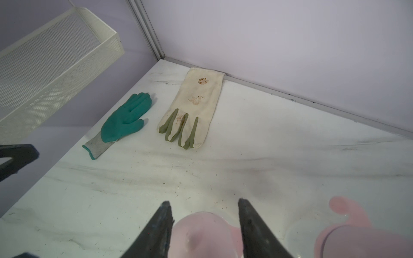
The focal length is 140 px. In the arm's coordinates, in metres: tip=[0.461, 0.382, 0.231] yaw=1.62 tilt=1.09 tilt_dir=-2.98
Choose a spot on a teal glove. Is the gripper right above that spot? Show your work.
Teal glove: pixel (125, 118)
Where the gripper would land: (227, 226)
Offset right in the picture ≈ -0.278 m
Offset up in the picture ≈ 0.246 m
Picture right, in the arm's axes = (cos(yaw), sin(yaw)) = (cos(1.62), sin(1.62)) = (-0.049, 0.999)
Picture up, in the arm's axes = (-sin(yaw), cos(yaw)) = (-0.999, -0.049)
Move = offset right × picture right + offset up × picture up = -0.278 × (-0.049, 0.999) + 0.246 × (-0.999, -0.049) = (-0.232, -0.290) m
New position = tip + move = (0.461, 0.382) + (-0.232, -0.290) = (0.229, 0.092) m
Length of the move = √((-0.232)² + (-0.290)²) = 0.371 m
Lined up (within 0.02 m)? 0.371 ≥ 0.02, so no
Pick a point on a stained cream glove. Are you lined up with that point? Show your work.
Stained cream glove: pixel (194, 107)
Where the gripper would land: (227, 226)
Offset right in the picture ≈ -0.070 m
Offset up in the picture ≈ 0.260 m
Picture right, in the arm's axes = (cos(yaw), sin(yaw)) = (cos(1.62), sin(1.62)) = (-0.049, 0.999)
Picture up, in the arm's axes = (-sin(yaw), cos(yaw)) = (-0.999, -0.049)
Move = offset right × picture right + offset up × picture up = -0.070 × (-0.049, 0.999) + 0.260 × (-0.999, -0.049) = (-0.256, -0.083) m
New position = tip + move = (0.461, 0.382) + (-0.256, -0.083) = (0.205, 0.299) m
Length of the move = √((-0.256)² + (-0.083)²) = 0.269 m
Lined up (within 0.02 m)? 0.269 ≥ 0.02, so no
